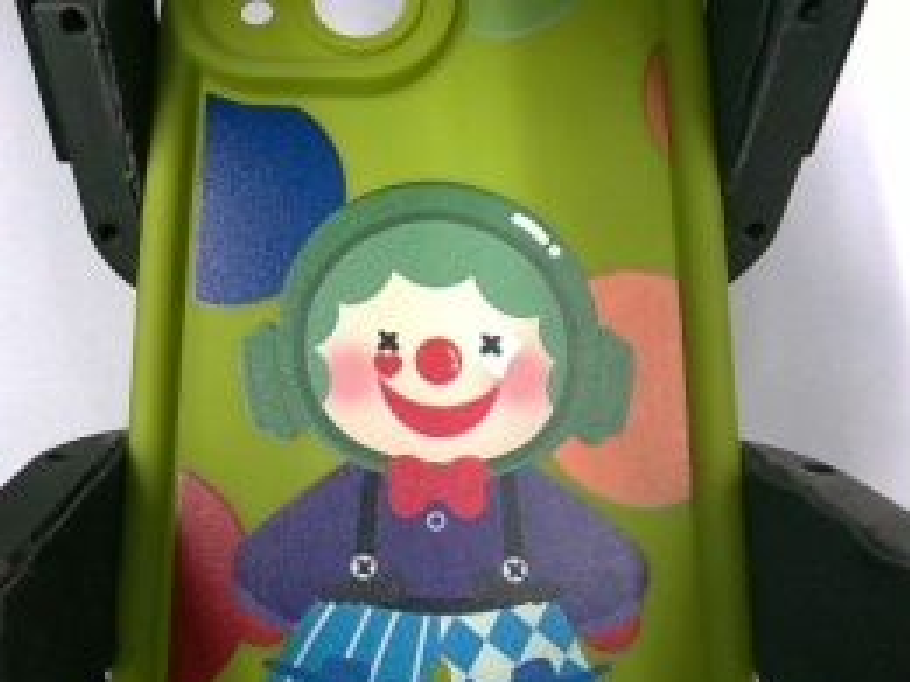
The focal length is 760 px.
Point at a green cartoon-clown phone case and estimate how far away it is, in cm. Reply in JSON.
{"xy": [435, 617], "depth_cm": 7.6}
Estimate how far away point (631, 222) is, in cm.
8.5
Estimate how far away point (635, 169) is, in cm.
8.6
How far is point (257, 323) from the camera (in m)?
0.08
